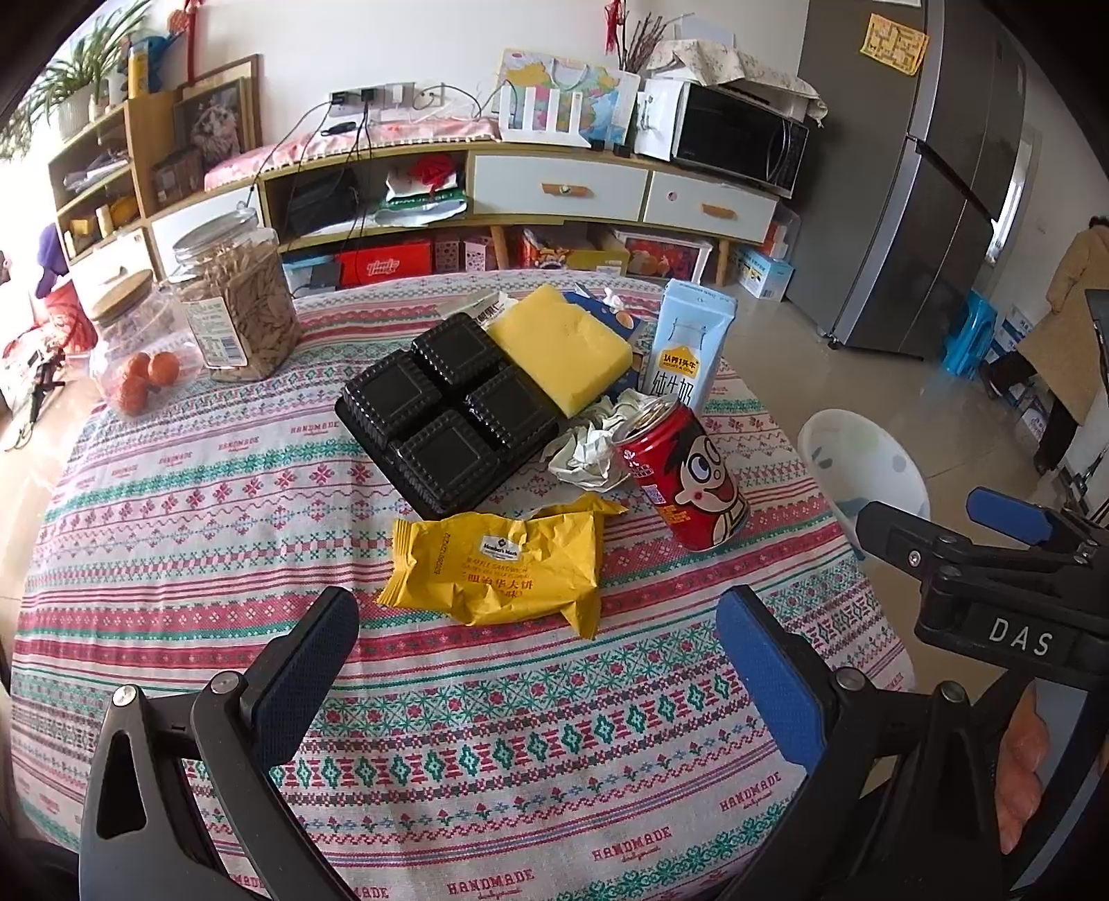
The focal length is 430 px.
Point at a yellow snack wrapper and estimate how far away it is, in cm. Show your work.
Pixel: (495, 565)
Edges: (392, 544), (601, 567)
Size in pixels = sqrt((601 - 392)^2 + (567 - 544)^2) = 210 px
Physical size: about 10.4 cm
Depth = focal length * physical size / size in pixels = 430 * 10.4 / 210 = 21.3 cm
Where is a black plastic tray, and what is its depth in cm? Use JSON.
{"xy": [443, 409], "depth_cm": 27.9}
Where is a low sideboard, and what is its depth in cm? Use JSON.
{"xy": [555, 188], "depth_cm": 103.3}
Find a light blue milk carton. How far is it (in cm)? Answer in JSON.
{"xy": [687, 347], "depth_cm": 28.8}
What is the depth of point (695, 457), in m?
0.232
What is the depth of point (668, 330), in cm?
28.5
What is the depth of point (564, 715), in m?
0.210
